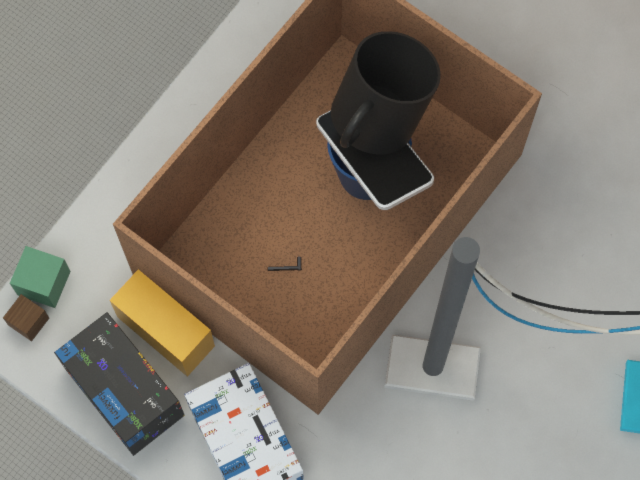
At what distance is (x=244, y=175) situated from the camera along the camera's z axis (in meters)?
1.715

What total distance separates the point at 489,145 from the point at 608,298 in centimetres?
22.0

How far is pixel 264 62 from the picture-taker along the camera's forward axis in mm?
1592

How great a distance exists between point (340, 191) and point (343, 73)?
0.479 feet

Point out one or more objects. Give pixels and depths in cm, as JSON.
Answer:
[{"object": "block", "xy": [162, 322], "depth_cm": 159.4}]

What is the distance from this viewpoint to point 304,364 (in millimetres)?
1473

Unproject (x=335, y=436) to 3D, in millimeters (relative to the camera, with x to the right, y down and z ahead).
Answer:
(17, 210, 1622)

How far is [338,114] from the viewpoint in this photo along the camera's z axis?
5.164 feet

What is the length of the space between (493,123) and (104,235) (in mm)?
452

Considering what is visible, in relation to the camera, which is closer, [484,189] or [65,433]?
[484,189]

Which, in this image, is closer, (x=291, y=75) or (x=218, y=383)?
(x=218, y=383)

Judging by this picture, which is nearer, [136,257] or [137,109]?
[136,257]

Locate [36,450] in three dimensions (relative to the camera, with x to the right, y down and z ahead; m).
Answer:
(-0.476, 0.353, 2.544)

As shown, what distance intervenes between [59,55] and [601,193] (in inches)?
53.61

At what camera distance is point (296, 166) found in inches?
67.66

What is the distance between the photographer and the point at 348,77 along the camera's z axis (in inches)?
60.59

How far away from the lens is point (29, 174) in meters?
2.703

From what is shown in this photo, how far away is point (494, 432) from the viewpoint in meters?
1.623
